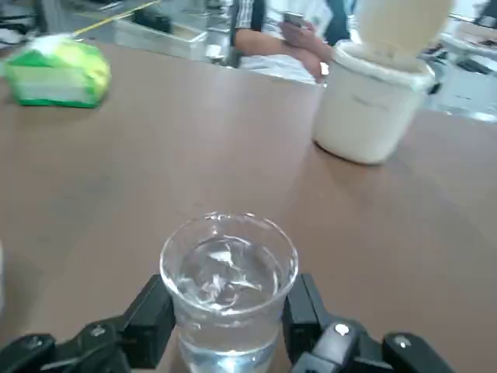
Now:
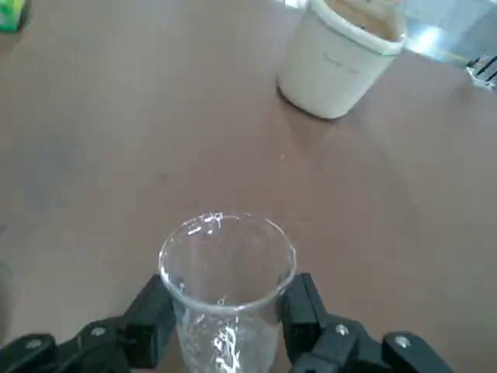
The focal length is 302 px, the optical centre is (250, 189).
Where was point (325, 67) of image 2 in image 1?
[356, 110]
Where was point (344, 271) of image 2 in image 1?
[405, 308]
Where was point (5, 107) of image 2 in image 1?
[75, 152]
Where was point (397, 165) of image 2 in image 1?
[455, 206]
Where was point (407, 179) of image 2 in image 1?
[471, 219]
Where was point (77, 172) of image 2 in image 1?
[121, 198]
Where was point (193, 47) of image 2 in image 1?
[236, 114]
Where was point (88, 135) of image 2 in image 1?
[136, 172]
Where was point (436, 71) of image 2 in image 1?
[485, 130]
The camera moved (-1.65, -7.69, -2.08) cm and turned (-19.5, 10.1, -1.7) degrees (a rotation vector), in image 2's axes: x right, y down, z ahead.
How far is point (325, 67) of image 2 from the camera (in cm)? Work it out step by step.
Same point in image 1: (356, 110)
Lens distortion: small
Corrected for the turn = (356, 110) rotated by (19.5, -10.1, 1.7) degrees = (315, -5)
Shift in y = -5 − 67 = -72 px
Pixels from centre = -5 − 189 = -194 px
Depth = (focal length × move down − pixels from centre × move ahead) ÷ shift = (302 × (-7.69) − (-194) × (-2.08)) ÷ (-72) = (-2322.38 − 403.52) ÷ (-72) = -2725.9 ÷ (-72) = 37.9 cm
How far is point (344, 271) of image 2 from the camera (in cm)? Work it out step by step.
Same point in image 1: (405, 308)
Lens distortion: small
Corrected for the turn = (405, 308) rotated by (19.5, -10.1, 1.7) degrees = (333, 199)
Shift in y = 199 − 271 = -72 px
Pixels from centre = 199 − 189 = 10 px
Depth = (focal length × move down − pixels from centre × move ahead) ÷ shift = (302 × (-7.69) − 10 × (-2.08)) ÷ (-72) = (-2322.38 − (-20.8)) ÷ (-72) = -2301.58 ÷ (-72) = 32.0 cm
